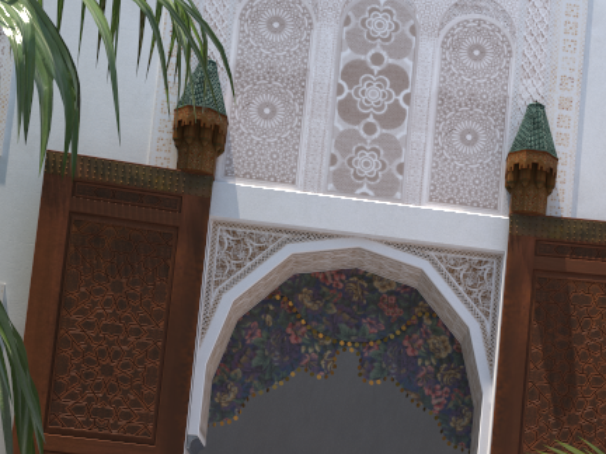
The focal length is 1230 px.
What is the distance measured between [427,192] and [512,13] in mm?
785

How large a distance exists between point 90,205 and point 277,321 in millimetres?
810

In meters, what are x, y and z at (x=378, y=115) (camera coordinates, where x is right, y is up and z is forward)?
(0.28, 0.40, 4.80)

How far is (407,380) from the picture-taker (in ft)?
15.6

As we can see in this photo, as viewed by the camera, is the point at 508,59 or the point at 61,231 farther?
the point at 508,59

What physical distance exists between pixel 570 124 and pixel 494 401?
1.11 m

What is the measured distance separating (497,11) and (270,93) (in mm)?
921

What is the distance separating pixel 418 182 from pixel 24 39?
6.00ft

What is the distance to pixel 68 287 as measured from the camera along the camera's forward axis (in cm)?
448

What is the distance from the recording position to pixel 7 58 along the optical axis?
4.86 m

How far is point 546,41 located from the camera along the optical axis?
4.89 meters

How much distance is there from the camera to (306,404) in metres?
7.24

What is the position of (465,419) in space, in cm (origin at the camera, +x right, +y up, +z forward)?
(62, -72, 471)

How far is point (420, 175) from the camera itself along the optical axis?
4.72m

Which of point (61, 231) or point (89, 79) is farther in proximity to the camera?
point (89, 79)

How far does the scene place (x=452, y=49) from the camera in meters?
4.88

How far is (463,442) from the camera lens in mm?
4685

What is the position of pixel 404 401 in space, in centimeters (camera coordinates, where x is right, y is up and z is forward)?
(59, -100, 724)

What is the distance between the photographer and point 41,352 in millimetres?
4400

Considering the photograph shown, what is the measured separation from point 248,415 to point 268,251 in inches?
109

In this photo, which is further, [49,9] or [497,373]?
[49,9]
